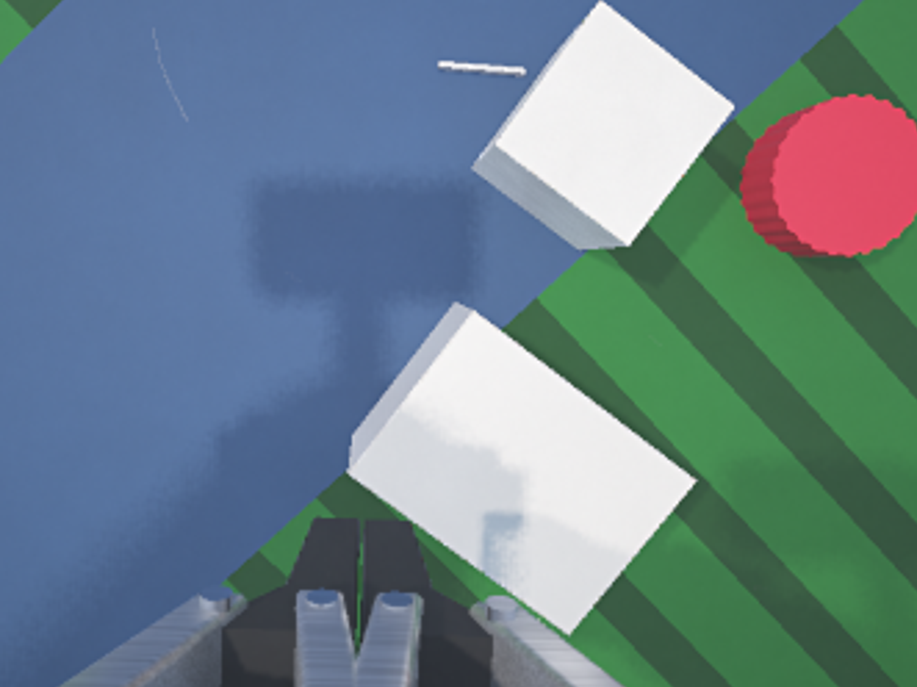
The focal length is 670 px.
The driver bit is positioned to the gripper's right.
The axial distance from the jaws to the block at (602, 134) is 8.3 cm.
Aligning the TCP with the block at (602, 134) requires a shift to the right.
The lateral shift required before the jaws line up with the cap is 16.9 cm to the right.
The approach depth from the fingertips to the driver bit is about 13.4 cm.
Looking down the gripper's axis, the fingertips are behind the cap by 11.5 cm.
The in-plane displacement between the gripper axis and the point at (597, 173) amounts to 7.3 cm to the right and 9.1 cm up.
